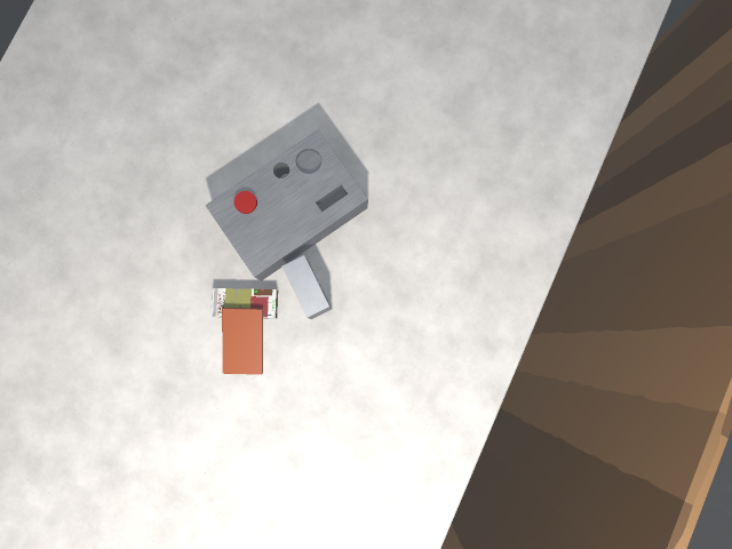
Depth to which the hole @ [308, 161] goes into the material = 1 centimeter
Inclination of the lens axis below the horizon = 84 degrees
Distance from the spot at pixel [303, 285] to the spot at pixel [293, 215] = 11 centimeters
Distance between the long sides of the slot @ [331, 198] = 2 centimeters
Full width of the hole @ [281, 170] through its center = 3 centimeters
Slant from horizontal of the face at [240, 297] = 0 degrees
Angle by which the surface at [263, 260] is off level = 1 degree
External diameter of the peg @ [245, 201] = 4 centimeters
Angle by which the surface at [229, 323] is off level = 14 degrees
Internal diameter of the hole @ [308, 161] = 4 centimeters
